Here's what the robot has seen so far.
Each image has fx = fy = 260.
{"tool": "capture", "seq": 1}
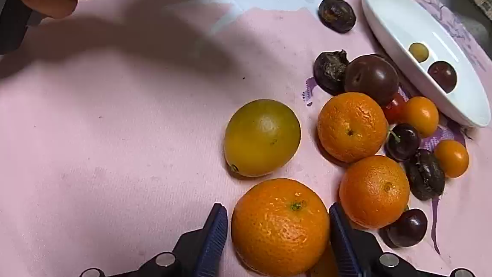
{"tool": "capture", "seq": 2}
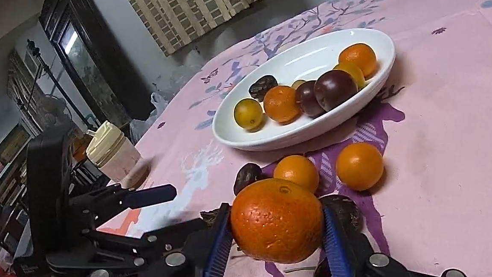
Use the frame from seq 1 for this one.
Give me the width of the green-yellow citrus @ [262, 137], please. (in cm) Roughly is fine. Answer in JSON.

{"estimate_cm": 4}

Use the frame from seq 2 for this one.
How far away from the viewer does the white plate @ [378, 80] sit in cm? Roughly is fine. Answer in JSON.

{"estimate_cm": 22}

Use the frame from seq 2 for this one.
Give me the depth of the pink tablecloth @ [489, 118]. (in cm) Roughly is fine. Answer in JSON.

{"estimate_cm": 16}

